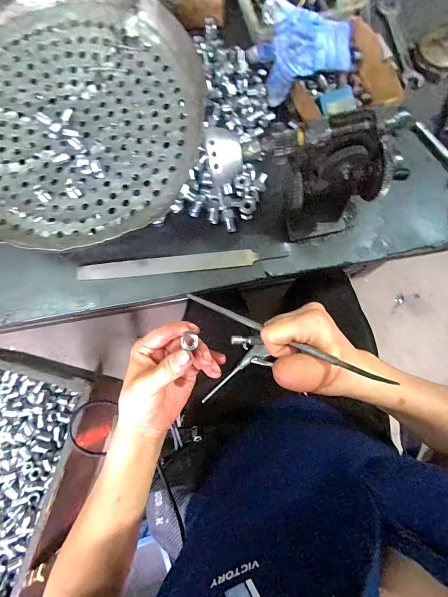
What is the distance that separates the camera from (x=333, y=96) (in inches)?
18.44

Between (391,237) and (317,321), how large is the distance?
0.948ft

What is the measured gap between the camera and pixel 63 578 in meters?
0.276

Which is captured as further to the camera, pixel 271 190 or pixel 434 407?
pixel 271 190

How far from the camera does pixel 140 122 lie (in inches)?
17.36

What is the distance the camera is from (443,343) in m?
1.035

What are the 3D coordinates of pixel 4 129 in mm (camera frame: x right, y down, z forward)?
(-310, -239, 443)

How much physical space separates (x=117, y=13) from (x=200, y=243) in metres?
0.337

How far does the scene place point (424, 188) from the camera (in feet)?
1.514

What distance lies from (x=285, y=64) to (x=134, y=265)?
0.368 m

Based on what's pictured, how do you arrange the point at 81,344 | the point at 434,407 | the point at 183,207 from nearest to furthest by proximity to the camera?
the point at 434,407
the point at 183,207
the point at 81,344

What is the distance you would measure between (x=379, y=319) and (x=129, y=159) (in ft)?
3.115

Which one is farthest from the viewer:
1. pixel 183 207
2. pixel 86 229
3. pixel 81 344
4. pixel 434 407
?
pixel 81 344

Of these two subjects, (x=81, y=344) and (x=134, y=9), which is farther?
(x=81, y=344)

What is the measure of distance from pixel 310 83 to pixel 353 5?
0.114 metres

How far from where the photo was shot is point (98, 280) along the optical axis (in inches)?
17.65

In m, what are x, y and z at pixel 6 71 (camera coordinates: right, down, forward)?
(-0.313, -0.327, 0.452)

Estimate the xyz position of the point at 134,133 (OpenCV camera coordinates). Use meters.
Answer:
(-0.126, -0.232, 0.440)

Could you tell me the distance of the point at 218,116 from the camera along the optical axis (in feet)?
1.516

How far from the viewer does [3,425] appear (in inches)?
18.95

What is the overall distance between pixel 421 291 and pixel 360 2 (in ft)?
2.742

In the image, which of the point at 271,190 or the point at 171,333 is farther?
the point at 271,190

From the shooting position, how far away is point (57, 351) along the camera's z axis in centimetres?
95.1
